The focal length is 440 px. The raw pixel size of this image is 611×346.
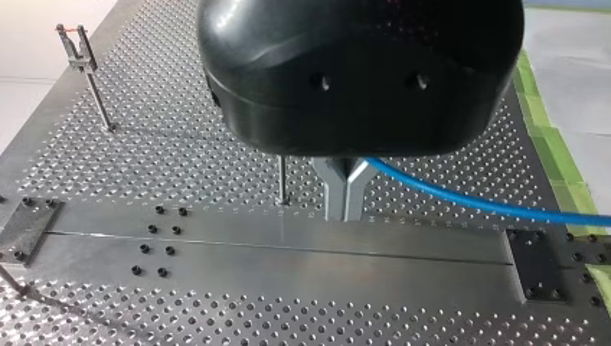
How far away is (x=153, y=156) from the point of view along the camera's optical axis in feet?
2.104

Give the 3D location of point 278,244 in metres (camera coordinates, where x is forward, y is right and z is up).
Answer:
(0.544, -0.039, -0.072)

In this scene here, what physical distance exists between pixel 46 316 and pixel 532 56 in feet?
2.979

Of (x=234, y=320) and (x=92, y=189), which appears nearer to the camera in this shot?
(x=234, y=320)

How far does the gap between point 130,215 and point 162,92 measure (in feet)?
0.863

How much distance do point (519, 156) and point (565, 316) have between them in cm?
25.6

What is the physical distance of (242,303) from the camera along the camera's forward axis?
0.489 m

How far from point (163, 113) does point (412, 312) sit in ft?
1.599

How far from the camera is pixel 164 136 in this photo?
0.671 meters

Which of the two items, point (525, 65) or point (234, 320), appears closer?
point (234, 320)

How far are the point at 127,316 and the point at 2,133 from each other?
1575 mm

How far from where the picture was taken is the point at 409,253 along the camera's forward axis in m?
0.540

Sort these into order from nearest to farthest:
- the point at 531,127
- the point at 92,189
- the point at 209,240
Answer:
the point at 209,240 → the point at 92,189 → the point at 531,127

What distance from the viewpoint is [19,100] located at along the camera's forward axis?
1.793 meters

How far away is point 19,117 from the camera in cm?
172.5

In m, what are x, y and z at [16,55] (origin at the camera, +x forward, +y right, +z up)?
(1.759, -1.182, 0.528)

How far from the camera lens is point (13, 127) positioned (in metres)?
1.688

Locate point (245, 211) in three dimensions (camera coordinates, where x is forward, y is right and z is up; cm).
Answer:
(57.8, -8.6, -3.2)

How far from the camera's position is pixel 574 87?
801mm

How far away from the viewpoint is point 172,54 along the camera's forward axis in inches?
32.30

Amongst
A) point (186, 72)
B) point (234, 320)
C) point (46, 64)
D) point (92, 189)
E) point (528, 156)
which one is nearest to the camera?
point (234, 320)

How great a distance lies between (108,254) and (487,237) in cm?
46.9
